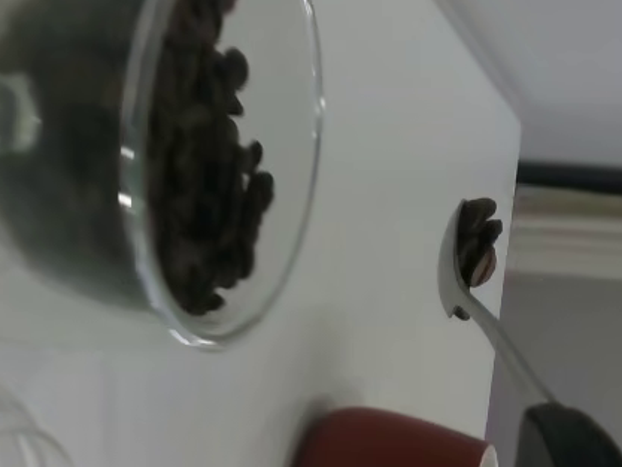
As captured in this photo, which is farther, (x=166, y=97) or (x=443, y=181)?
(x=443, y=181)

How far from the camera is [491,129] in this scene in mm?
834

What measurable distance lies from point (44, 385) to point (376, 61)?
30.7cm

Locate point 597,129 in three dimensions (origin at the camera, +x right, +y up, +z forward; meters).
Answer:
(0.314, 0.114, 1.032)

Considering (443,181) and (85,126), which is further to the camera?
(443,181)

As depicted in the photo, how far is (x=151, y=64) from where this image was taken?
155mm

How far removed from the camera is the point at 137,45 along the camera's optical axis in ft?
0.497

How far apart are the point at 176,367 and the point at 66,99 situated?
0.187 metres

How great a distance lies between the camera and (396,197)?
0.571m

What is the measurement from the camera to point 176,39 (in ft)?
0.553

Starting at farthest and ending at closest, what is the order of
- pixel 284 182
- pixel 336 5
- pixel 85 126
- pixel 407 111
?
pixel 407 111, pixel 336 5, pixel 284 182, pixel 85 126

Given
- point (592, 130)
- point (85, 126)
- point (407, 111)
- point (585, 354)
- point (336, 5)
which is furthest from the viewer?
point (585, 354)

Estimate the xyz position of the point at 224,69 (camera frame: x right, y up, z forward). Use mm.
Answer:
(-19, 35, 197)

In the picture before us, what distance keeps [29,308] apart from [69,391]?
0.034 metres

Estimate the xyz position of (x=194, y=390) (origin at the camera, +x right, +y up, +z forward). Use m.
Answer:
(-0.044, -0.060, 0.344)

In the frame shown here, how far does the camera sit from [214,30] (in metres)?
0.190

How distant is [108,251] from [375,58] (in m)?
0.365

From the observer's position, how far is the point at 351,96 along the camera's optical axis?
0.475 meters

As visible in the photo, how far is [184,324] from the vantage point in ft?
0.555

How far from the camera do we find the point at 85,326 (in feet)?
0.896

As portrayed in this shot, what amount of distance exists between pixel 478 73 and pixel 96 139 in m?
0.633

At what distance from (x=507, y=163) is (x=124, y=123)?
80.8 centimetres

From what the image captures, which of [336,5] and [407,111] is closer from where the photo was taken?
[336,5]
